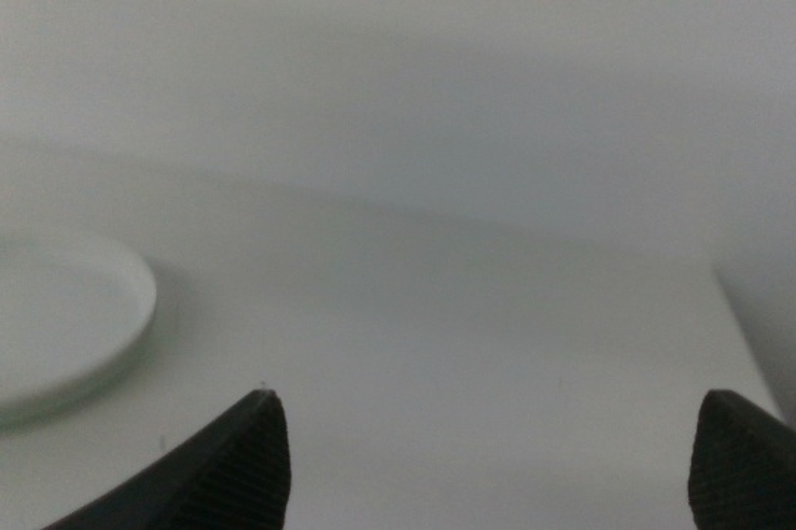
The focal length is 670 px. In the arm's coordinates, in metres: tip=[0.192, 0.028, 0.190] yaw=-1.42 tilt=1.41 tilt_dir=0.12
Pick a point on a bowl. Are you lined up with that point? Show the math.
Bowl: at (50, 331)
Where the gripper would land if lowered straight down: below the image
Error right in the image ≈ -0.220 m
Error up in the image ≈ 0.239 m
Image right, in the arm's axes = (cos(yaw), sin(yaw)) = (cos(-1.42), sin(-1.42)) = (0.150, -0.989)
Image up, in the arm's axes = (-sin(yaw), cos(yaw)) = (0.989, 0.150)
Move = error right * image right + error up * image up = -0.220 * (0.150, -0.989) + 0.239 * (0.989, 0.150) = (0.203, 0.253) m
Target = tip + move = (0.192, 0.028) + (0.203, 0.253) = (0.395, 0.281) m
Length of the move = sqrt(0.203^2 + 0.253^2) = 0.324 m
Lined up (within 0.02 m)? 0.324 >= 0.02, so no
